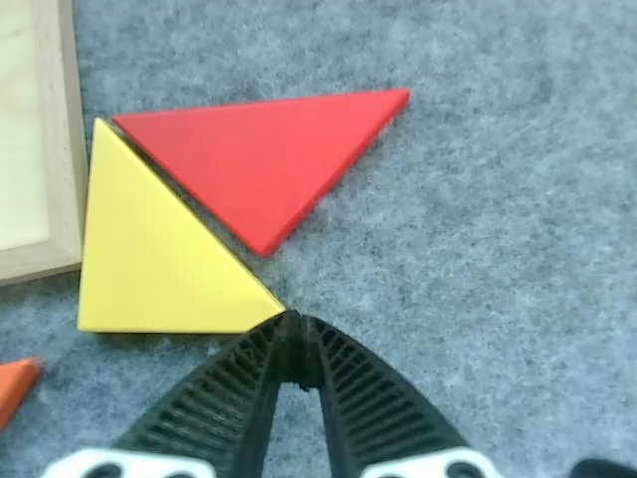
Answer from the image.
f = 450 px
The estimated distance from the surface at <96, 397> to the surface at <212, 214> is 66 mm.
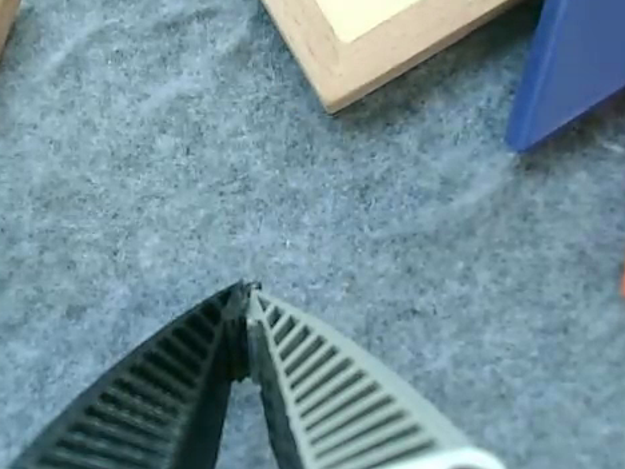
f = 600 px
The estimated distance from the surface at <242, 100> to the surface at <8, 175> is 60 mm.
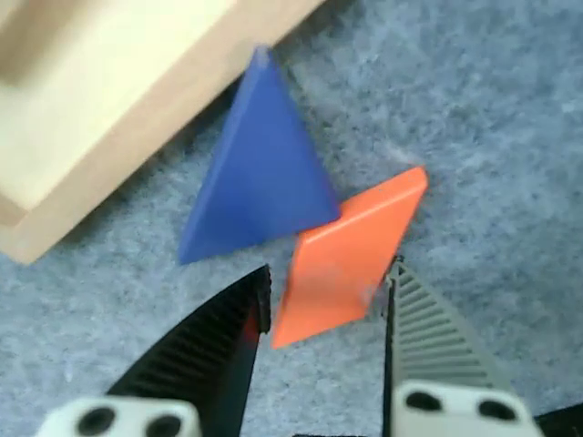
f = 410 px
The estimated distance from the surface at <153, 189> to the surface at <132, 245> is 22 mm.
